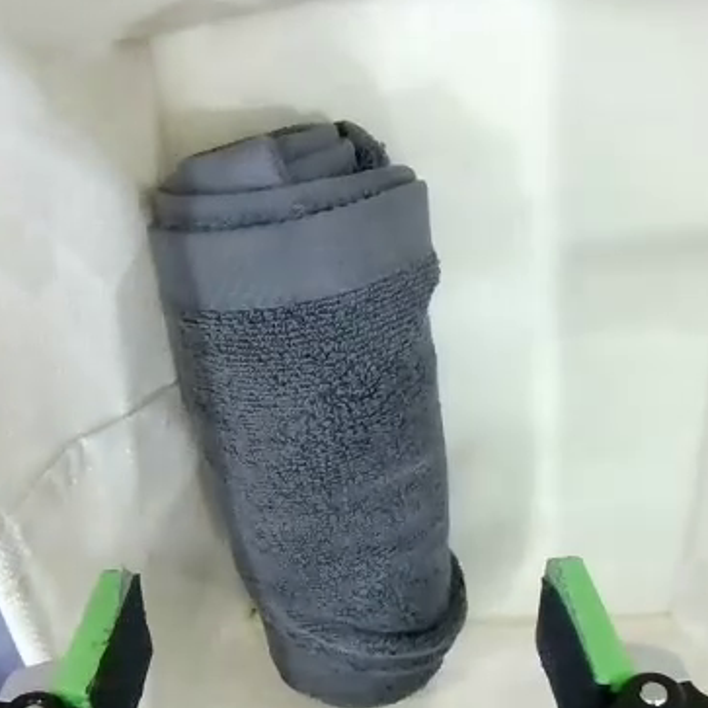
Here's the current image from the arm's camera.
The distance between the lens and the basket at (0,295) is 16.2 centimeters.
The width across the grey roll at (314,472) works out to 7.5 centimeters.
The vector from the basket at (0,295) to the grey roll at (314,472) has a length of 9.8 centimeters.
